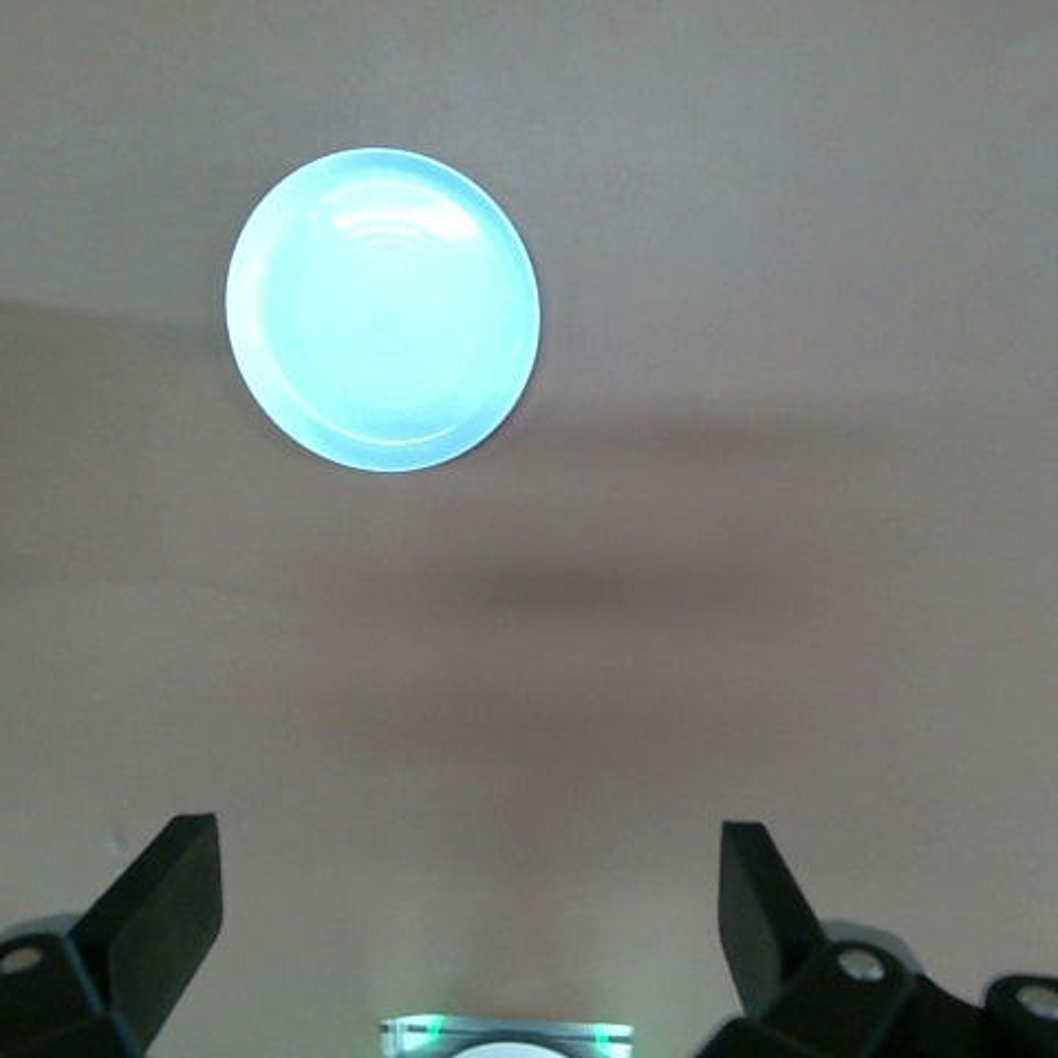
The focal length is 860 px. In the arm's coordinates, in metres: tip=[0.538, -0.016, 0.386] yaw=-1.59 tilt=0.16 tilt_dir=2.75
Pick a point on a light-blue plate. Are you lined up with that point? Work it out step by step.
Light-blue plate: at (380, 285)
Going straight down, the gripper lands at: (546, 467)
Error right in the picture ≈ -0.098 m
Error up in the picture ≈ 0.111 m
Picture right, in the arm's axes = (cos(yaw), sin(yaw)) = (cos(-1.59), sin(-1.59)) = (-0.019, -1.000)
Picture up, in the arm's axes = (-sin(yaw), cos(yaw)) = (1.000, -0.019)
Move = error right * picture right + error up * picture up = -0.098 * (-0.019, -1.000) + 0.111 * (1.000, -0.019) = (0.113, 0.096) m
Target = tip + move = (0.538, -0.016) + (0.113, 0.096) = (0.651, 0.080) m
Distance to move = sqrt(0.113^2 + 0.096^2) = 0.148 m
Lined up (within 0.02 m)? 0.148 >= 0.02, so no
